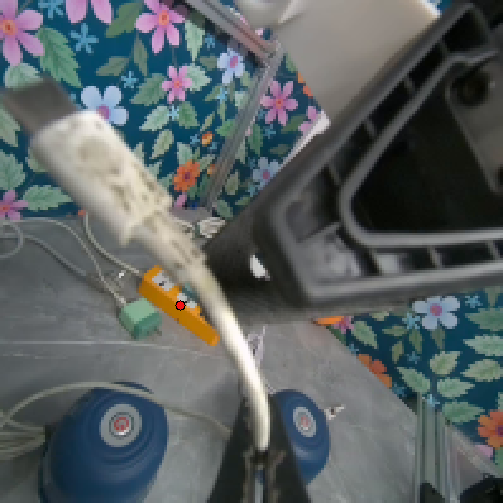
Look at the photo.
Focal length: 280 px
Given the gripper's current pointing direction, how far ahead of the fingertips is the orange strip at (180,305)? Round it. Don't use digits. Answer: thirty-one centimetres
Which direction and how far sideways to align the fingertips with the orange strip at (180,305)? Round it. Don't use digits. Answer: left by thirteen centimetres
